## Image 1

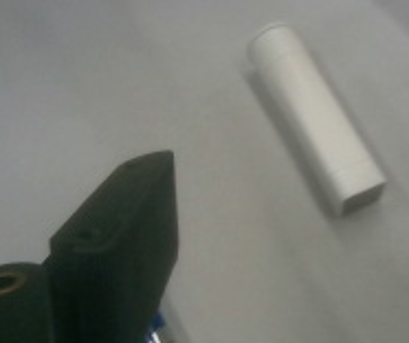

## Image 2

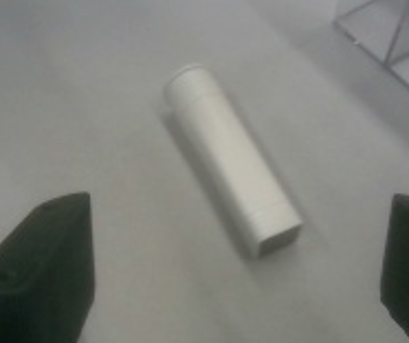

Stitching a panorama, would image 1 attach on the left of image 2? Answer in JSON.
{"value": "yes"}

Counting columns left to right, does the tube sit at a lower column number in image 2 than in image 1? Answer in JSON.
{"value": "yes"}

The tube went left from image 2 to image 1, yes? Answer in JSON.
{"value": "no"}

